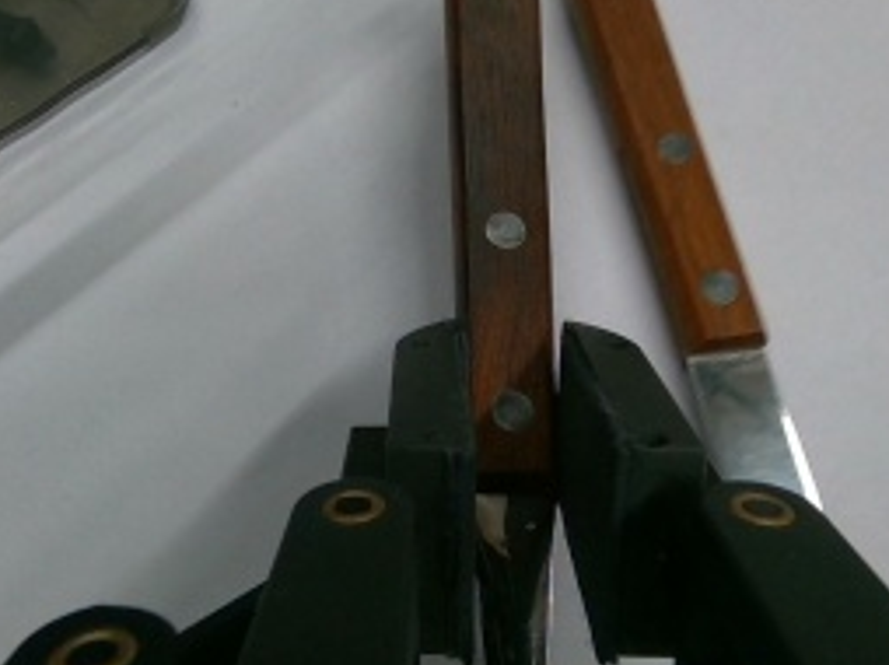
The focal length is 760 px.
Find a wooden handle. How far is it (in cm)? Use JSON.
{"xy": [684, 222], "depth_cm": 12.5}
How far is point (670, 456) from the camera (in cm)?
7.2
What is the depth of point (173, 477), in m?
0.113
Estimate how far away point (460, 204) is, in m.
0.096
